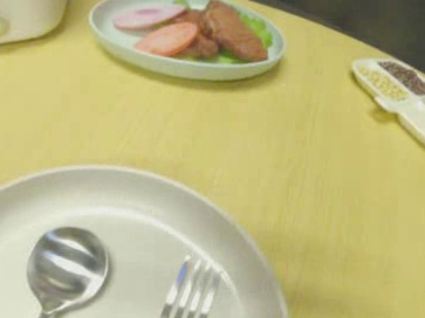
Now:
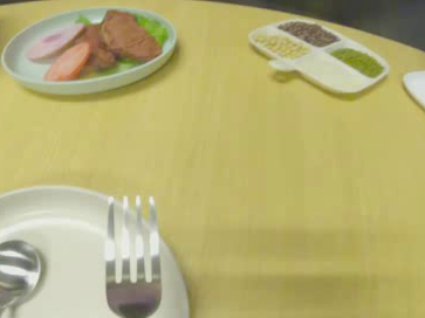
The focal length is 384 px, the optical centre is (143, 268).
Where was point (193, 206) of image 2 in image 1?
[285, 232]
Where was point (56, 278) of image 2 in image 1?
[118, 285]
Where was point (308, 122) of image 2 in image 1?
[400, 168]
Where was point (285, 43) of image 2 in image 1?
[386, 82]
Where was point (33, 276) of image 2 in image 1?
[95, 279]
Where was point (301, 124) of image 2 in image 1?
[394, 169]
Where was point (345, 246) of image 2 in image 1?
[420, 307]
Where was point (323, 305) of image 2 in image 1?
out of view
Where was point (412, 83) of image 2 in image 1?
out of view
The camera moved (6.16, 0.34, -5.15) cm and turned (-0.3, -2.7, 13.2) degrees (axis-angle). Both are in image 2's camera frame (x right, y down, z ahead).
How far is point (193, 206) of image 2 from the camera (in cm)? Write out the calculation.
Same point in image 1: (285, 232)
Lens distortion: too large to triangulate
Depth by eye ≈ 30.1 cm
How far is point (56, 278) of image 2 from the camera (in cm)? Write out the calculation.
Same point in image 1: (118, 285)
Lens distortion: small
Corrected for the turn = (118, 285) rotated by (0.3, 2.7, -13.2) degrees = (140, 286)
Parallax in x = 140 - 56 = 84 px
Pixels from centre = 140 - 143 = -3 px
Depth = (focal length × move right - pixels from centre × move ahead) / parallax = (384 × 6.16 - (-3) × (-5.15)) / 84 = (2365.44 - 15.45) / 84 = 2349.99 / 84 = 28.0 cm
